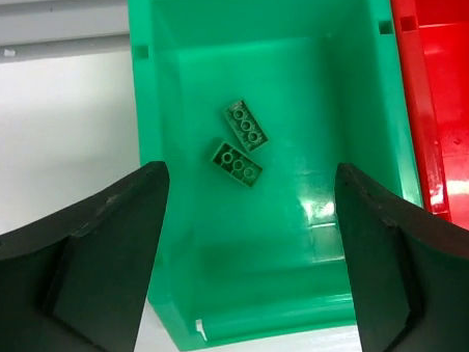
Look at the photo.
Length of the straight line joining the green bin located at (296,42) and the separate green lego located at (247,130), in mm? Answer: 65
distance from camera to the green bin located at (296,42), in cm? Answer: 25.7
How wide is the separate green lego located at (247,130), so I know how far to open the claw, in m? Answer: 0.015
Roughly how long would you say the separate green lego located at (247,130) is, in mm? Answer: 31
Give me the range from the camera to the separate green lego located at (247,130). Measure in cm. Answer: 24.2
